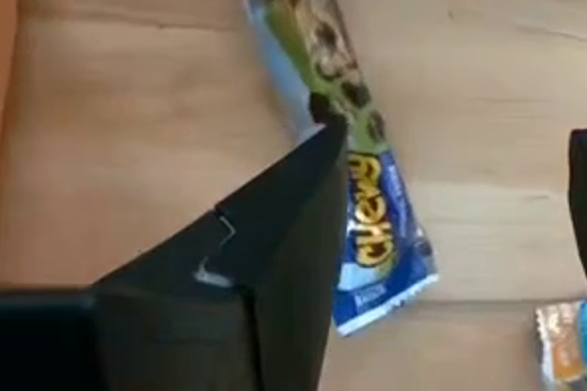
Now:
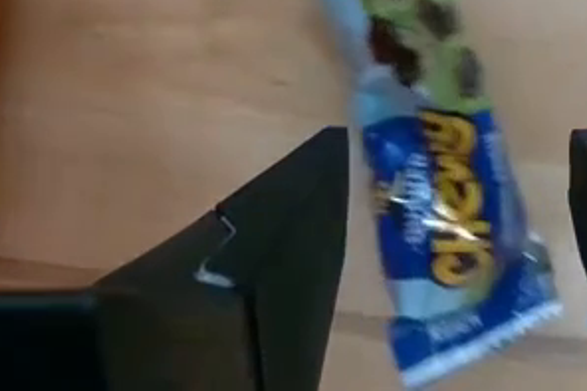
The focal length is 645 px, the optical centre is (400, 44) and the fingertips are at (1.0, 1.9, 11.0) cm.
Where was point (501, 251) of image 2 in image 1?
[399, 242]
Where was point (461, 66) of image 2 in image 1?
[372, 123]
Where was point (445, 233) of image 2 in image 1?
[363, 231]
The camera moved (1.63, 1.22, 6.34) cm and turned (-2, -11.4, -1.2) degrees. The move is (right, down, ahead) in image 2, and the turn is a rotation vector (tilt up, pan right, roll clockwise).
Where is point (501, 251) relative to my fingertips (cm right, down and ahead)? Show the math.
Same point in image 1: (399, 242)
Lens distortion: small
Corrected for the turn = (399, 242) rotated by (2, 11.4, 1.2) degrees = (524, 222)
Shift in y = 222 − 251 = -29 px
Pixels from centre = 222 − 44 = 178 px
Depth = (focal length × move down − pixels from centre × move ahead) / shift = (645 × 1.22 − 178 × 6.34) / (-29) = (786.9 − 1128.52) / (-29) = -341.62 / (-29) = 11.8 cm
Right of the camera = (x − centre x) × depth / focal length = (501 − 400) × 11.8 / 645 = 1.8 cm
Down from the camera = (y − centre y) × depth / focal length = (251 − 44) × 11.8 / 645 = 3.8 cm
From the fingertips = (right, down, depth) − fingertips = (1.8, 3.8, 11.8) − (1.0, 1.9, 11.0) = (0.8, 1.9, 0.8) cm
If I closed now, would that point be between the fingertips? no
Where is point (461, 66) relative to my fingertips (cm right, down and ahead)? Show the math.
Same point in image 1: (372, 123)
Lens distortion: small
Corrected for the turn = (372, 123) rotated by (2, 11.4, 1.2) degrees = (500, 102)
Shift in x = 500 − 461 = 39 px
Pixels from centre = 500 − 400 = 100 px
Depth = (focal length × move right − pixels from centre × move ahead) / shift = (645 × 1.63 − 100 × 6.34) / 39 = (1051.35 − 634) / 39 = 417.35 / 39 = 10.7 cm
Right of the camera = (x − centre x) × depth / focal length = (461 − 400) × 10.7 / 645 = 1.0 cm
Down from the camera = (y − centre y) × depth / focal length = (66 − 44) × 10.7 / 645 = 0.4 cm
From the fingertips = (right, down, depth) − fingertips = (1.0, 0.4, 10.7) − (1.0, 1.9, 11.0) = (0.0, -1.5, -0.3) cm
If I closed now, would that point be between the fingertips? maybe
